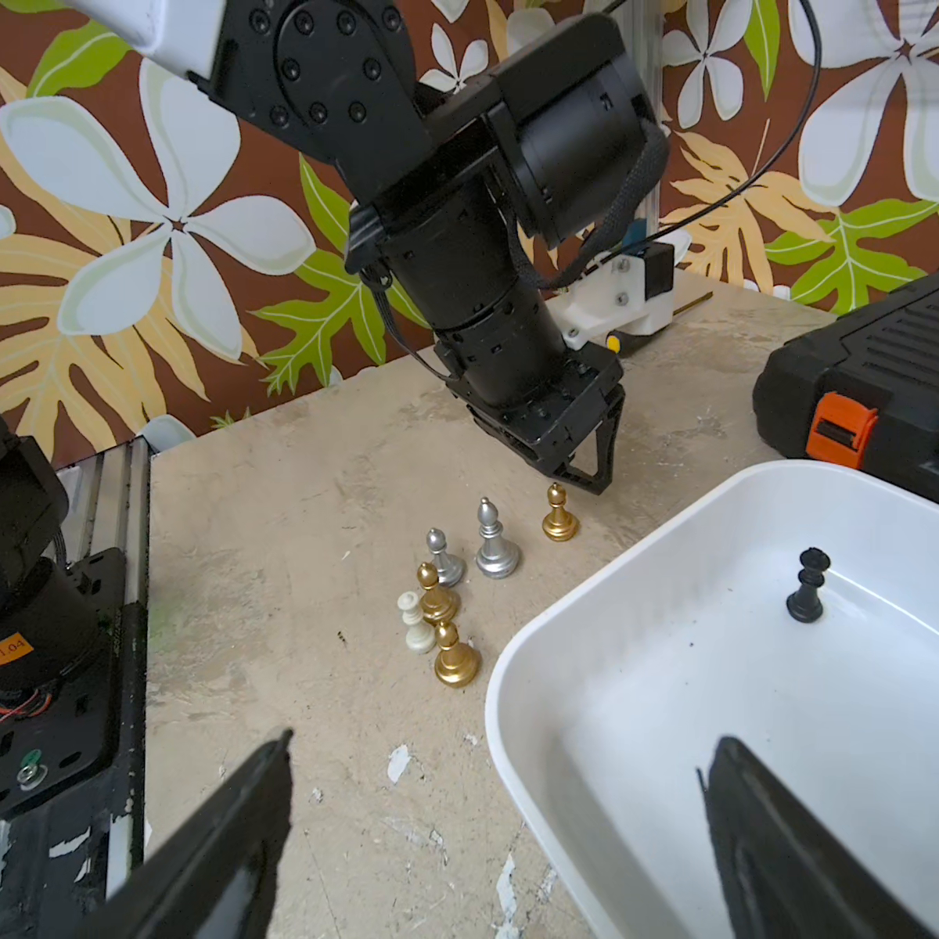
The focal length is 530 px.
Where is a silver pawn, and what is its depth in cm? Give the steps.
Pixel: (449, 565)
Edge pixels: (438, 529), (456, 585)
Span in pixels = sqrt((456 - 438)^2 + (585 - 529)^2) = 59 px
Physical span: about 4.1 cm
Depth = focal length * physical span / span in pixels = 530 * 4.1 / 59 = 36.8 cm
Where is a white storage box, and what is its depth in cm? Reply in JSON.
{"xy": [930, 709], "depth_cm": 25.3}
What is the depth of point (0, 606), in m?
0.300
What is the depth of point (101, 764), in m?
0.299
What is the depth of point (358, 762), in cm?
28.2
